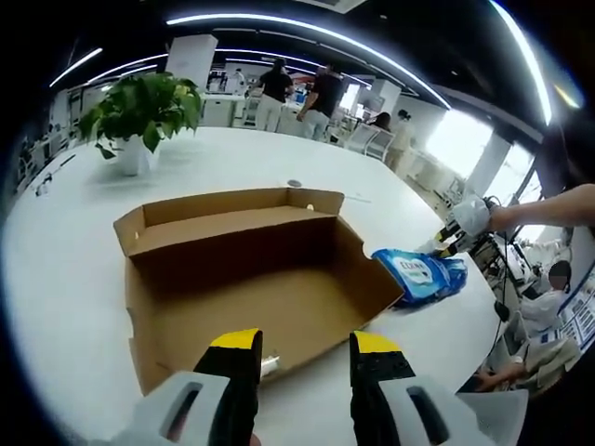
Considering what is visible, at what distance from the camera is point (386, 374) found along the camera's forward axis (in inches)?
2.44

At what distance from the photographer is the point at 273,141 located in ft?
2.559

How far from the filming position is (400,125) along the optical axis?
2.523m

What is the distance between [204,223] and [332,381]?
0.897 feet

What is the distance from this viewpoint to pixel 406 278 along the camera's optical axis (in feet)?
1.026

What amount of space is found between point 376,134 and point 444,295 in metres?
2.685

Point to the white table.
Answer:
(65, 279)

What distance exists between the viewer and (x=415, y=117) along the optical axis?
12.335 feet

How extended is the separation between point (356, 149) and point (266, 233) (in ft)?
8.488

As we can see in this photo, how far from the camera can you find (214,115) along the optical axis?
222.2 centimetres

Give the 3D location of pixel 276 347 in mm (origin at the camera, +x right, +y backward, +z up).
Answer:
(-36, -209, -127)

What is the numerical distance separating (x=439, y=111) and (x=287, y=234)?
543.2 centimetres

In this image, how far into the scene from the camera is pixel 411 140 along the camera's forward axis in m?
2.805

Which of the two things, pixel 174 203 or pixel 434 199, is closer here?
pixel 174 203

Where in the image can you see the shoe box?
(251, 279)

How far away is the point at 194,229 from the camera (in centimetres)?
22.6

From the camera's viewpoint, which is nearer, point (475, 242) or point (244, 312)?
point (244, 312)

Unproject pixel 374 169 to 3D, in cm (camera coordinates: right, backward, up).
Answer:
(34.2, -90.1, 36.7)

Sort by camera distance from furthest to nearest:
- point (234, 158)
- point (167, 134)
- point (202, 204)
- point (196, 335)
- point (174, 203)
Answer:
point (234, 158)
point (167, 134)
point (202, 204)
point (174, 203)
point (196, 335)
